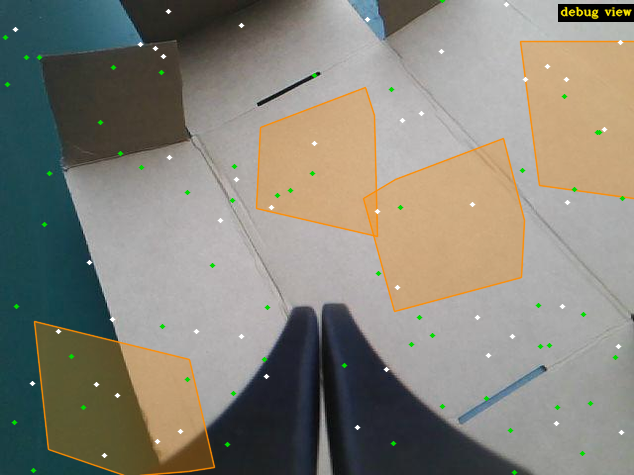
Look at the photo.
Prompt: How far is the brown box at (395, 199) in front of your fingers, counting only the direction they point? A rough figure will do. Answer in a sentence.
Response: In the gripper's forward direction, the gap from the tips to the brown box at (395, 199) measures 0.22 meters.

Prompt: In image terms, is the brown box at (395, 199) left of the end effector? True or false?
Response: false

